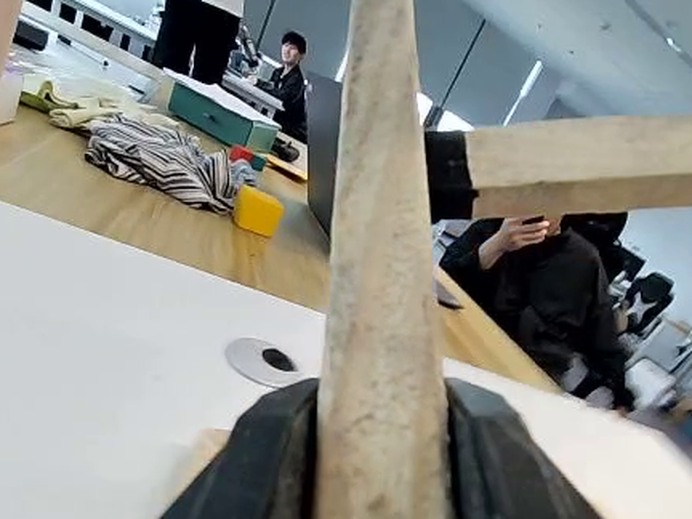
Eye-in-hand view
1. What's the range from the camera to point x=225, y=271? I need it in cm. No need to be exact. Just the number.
49
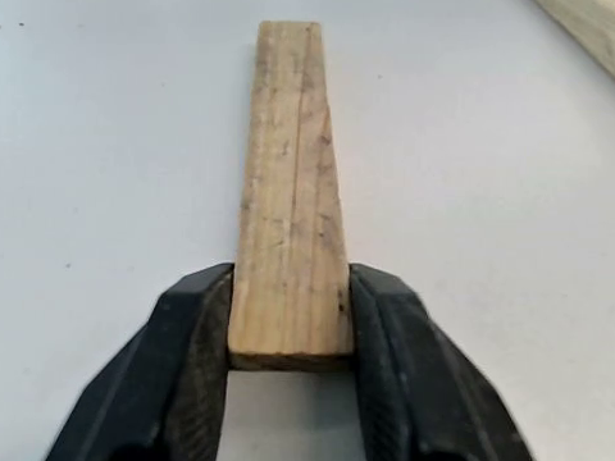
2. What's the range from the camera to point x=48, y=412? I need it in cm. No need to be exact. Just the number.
8
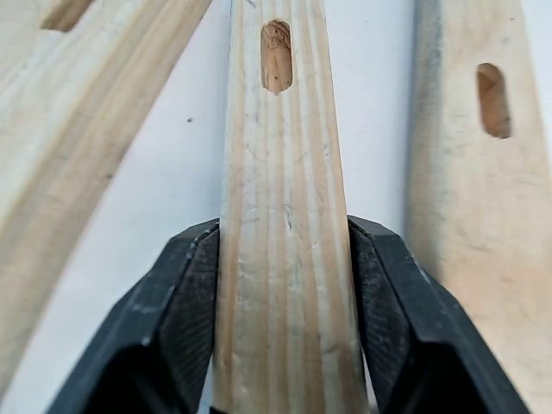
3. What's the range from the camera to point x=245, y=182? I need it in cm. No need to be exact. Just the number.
9
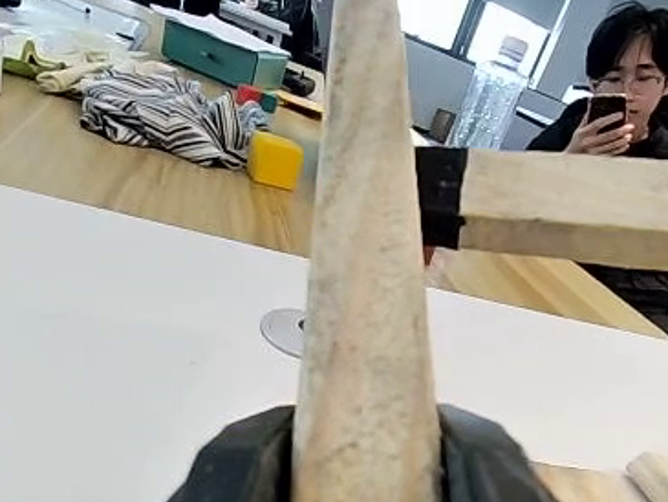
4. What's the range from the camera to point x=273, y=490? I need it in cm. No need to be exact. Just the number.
7
